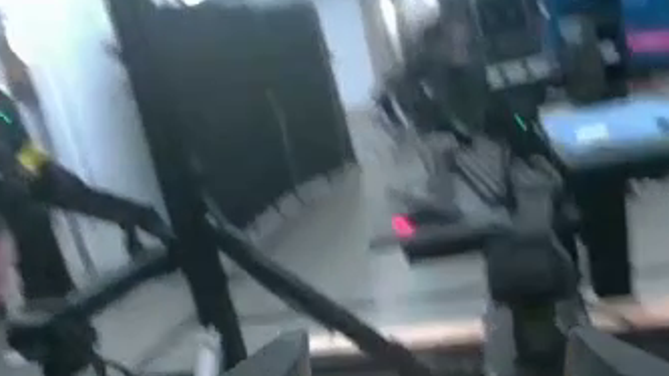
In this image, the depth of pixel column 559, row 248 is roughly 663 mm.
From the camera, pixel column 330, row 222 is more distant than pixel column 543, row 282 by 4030 mm.
Pixel column 565, row 7 appears at a camera distance of 1181 mm.
From the lens, pixel column 420, row 109 is about 572 mm away.
Along the camera's viewing axis, pixel column 541, row 336 is 685 mm out.
